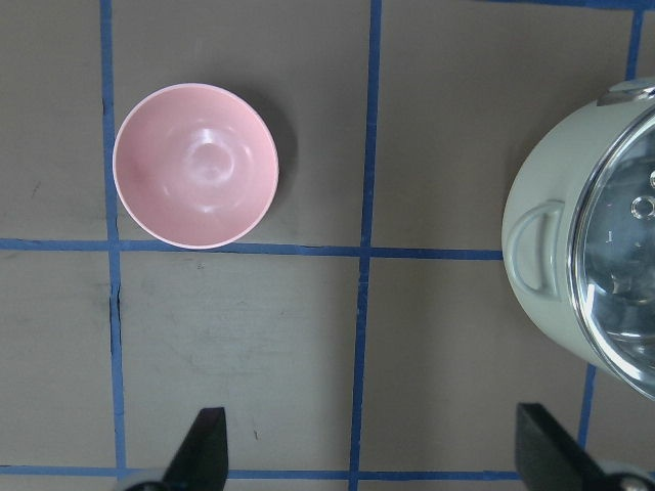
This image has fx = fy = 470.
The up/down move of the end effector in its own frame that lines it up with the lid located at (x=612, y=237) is 0.038 m up.
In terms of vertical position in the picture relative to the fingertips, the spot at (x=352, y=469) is further down.
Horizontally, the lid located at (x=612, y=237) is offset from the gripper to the right.
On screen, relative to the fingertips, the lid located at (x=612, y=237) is higher.
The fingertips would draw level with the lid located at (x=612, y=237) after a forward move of 0.270 m.
